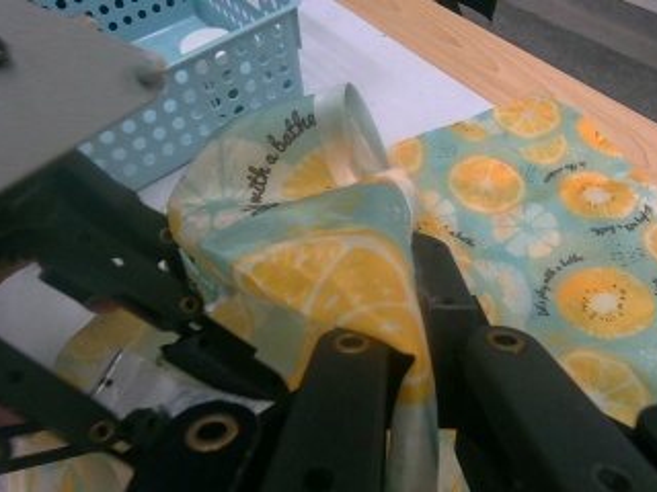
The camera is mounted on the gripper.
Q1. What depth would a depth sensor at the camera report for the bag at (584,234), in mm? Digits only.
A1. 261

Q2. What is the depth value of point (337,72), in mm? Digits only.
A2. 390

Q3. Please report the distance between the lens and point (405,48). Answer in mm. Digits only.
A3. 400

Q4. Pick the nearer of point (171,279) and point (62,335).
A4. point (171,279)

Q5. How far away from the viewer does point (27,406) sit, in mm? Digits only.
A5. 110

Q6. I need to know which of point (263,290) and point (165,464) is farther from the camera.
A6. point (263,290)

